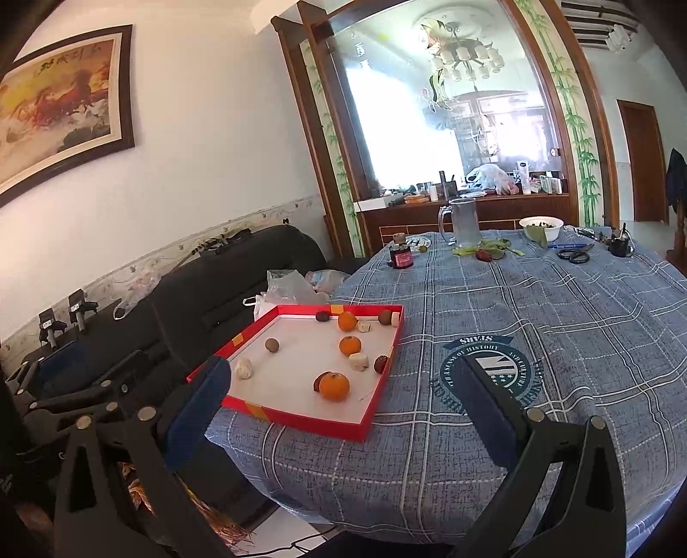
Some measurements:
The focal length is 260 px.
Prompt: If I'm looking through this camera, how far away is the spot at (500, 204)? Report lengths in millimeters.
Response: 1010

Prompt: In this picture, how far from the camera is the brown ball at (272, 344)? Report lengths in millimeters.
Response: 401

Prompt: Depth to the spot at (292, 314), please. Report lengths in millimeters.
Response: 529

Prompt: Between the red tray at (365, 423) and the table at (537, 309), which is further from where the shot was taken?
Response: table

Prompt: distance from camera to the spot at (199, 139)? Report lengths in millimeters.
Response: 1198

Prompt: For this photo, is the orange at (334, 386) or the spot at (326, 196) closer to the camera?
Response: orange at (334, 386)

